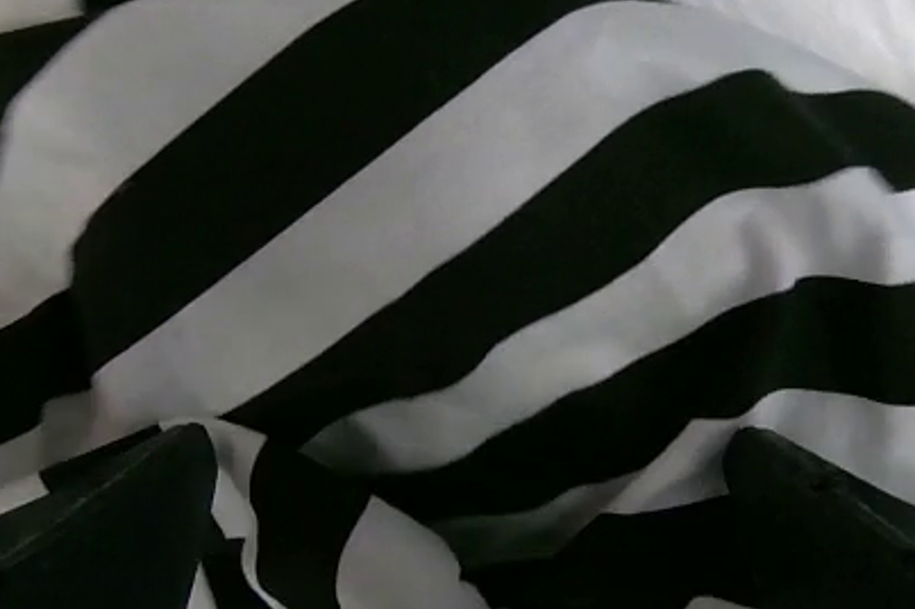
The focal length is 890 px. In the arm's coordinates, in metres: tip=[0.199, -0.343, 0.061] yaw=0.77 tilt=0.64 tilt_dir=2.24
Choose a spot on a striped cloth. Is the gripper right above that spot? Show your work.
Striped cloth: at (171, 107)
Going straight down, the gripper lands at: (477, 452)
Offset right in the picture ≈ -0.048 m
Offset up in the picture ≈ 0.057 m
Picture right, in the arm's axes = (cos(yaw), sin(yaw)) = (cos(0.77), sin(0.77)) = (0.718, 0.696)
Picture up, in the arm's axes = (-sin(yaw), cos(yaw)) = (-0.696, 0.718)
Move = offset right × picture right + offset up × picture up = -0.048 × (0.718, 0.696) + 0.057 × (-0.696, 0.718) = (-0.074, 0.008) m
New position = tip + move = (0.199, -0.343) + (-0.074, 0.008) = (0.125, -0.335) m
Distance to move = √((-0.074)² + 0.008²) = 0.074 m
Lined up (within 0.02 m)? 0.074 ≥ 0.02, so no
